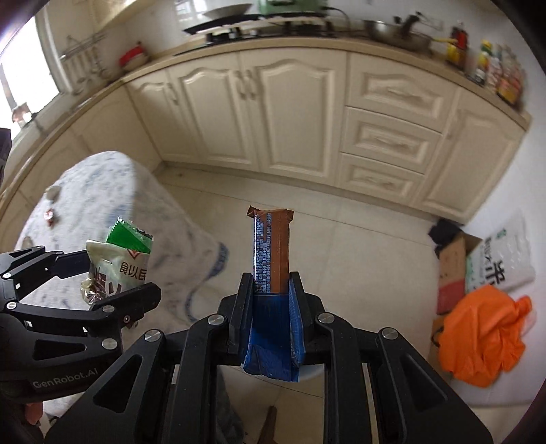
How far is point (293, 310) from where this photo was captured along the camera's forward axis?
0.091 m

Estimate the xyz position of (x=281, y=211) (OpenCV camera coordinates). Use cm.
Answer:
(0.8, -0.8, 13.1)

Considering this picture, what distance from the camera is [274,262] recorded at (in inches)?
4.60

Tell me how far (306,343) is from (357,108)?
79.4 cm

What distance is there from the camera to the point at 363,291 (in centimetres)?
78.8

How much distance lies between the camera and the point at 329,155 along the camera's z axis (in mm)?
866

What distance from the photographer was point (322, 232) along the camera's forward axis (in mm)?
970

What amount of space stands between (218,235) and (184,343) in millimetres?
989

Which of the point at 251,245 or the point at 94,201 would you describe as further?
the point at 251,245

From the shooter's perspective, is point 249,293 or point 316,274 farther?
point 316,274

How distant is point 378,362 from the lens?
5.8 centimetres

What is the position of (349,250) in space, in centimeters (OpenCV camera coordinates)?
(36.8, 11.9, 90.0)

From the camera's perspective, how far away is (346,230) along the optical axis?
3.147ft

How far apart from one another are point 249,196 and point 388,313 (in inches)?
35.55

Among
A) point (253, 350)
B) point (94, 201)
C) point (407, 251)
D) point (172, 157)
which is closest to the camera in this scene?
point (253, 350)

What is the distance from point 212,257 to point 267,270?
11.45 inches

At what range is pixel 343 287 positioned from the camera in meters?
0.813
